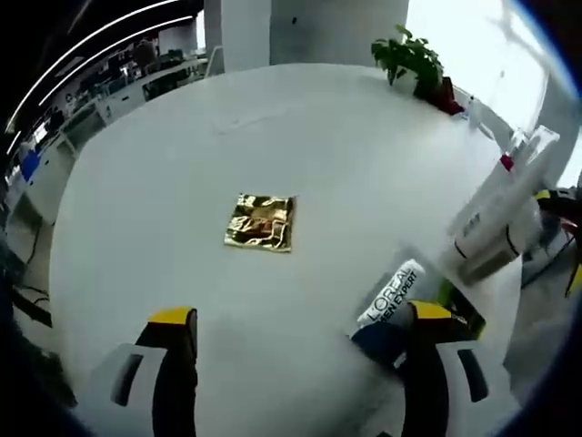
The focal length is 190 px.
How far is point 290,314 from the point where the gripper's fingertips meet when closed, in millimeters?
31

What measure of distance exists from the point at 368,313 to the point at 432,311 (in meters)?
0.071

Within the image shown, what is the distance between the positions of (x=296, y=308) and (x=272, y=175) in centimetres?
15.7

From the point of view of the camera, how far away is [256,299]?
147mm

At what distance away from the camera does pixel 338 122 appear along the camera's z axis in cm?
33.6

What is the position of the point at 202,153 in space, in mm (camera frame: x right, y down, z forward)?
(-143, -100, 261)

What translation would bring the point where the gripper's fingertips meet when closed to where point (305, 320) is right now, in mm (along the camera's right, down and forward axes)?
(11, 31, 14)

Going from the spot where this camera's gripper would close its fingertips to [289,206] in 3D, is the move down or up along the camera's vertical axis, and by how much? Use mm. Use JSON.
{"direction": "up", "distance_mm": 64}

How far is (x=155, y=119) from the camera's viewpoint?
36.7cm

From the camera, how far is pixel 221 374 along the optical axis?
0.105 meters

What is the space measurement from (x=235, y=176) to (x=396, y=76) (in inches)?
34.43

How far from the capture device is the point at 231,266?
16.3 cm

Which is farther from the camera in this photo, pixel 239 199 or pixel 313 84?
pixel 313 84

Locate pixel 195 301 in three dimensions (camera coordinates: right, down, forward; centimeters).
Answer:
(-8.7, 7.2, 14.0)

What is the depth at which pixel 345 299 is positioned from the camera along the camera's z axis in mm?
150

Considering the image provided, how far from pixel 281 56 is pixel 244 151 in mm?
3423

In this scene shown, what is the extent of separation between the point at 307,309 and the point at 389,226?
12.6 cm

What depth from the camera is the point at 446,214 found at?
8.36 inches

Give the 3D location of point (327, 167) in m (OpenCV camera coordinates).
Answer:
(0.043, -0.067, 0.247)

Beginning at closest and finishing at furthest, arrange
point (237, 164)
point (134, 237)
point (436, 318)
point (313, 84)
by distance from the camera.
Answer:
point (436, 318) < point (134, 237) < point (237, 164) < point (313, 84)

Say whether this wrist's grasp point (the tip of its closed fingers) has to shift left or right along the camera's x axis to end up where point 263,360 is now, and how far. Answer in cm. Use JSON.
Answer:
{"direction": "left", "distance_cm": 2.2}

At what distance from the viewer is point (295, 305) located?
0.146 m

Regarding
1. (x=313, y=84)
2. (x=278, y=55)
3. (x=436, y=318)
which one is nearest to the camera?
(x=436, y=318)

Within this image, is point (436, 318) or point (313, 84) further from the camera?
point (313, 84)

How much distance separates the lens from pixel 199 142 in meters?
0.280

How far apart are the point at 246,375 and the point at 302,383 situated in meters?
0.043

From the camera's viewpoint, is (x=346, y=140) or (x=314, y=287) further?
(x=346, y=140)
